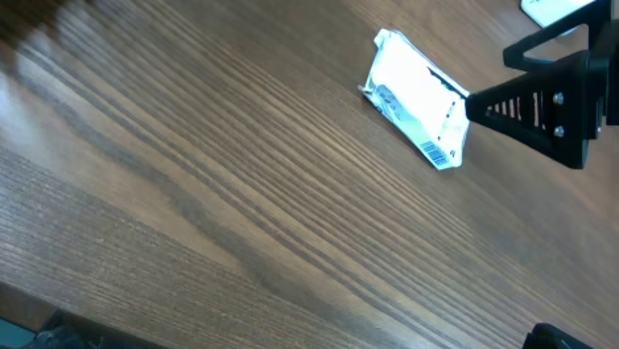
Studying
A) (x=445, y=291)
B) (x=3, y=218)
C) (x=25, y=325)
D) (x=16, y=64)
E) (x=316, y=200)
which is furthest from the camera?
(x=445, y=291)

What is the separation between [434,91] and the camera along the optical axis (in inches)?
15.43

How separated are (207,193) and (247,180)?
3.1 centimetres

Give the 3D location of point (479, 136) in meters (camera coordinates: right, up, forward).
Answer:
(0.178, 0.039, 0.451)

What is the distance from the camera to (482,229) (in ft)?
1.353

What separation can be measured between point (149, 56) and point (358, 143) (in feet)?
0.578

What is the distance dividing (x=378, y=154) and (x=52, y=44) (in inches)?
10.01

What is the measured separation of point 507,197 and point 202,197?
0.319 metres

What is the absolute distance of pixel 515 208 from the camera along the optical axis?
17.56 inches

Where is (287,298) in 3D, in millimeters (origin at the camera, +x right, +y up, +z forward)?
(-16, -87, 298)

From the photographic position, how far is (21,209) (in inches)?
9.40

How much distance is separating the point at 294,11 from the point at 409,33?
13.2 centimetres

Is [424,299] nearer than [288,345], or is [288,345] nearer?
[288,345]

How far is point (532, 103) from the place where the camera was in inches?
10.33

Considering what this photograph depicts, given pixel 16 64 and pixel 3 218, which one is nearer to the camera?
pixel 3 218

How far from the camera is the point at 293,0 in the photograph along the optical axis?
0.382m

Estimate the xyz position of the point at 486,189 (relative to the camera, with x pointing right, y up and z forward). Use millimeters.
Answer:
(178, -16, 432)

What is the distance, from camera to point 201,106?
310 mm

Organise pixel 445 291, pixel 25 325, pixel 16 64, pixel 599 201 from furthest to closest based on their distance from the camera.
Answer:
pixel 599 201, pixel 445 291, pixel 16 64, pixel 25 325

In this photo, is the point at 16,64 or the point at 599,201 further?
the point at 599,201

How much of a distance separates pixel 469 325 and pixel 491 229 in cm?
10.1

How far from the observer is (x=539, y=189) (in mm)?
475

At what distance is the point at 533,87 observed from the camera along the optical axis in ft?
0.838
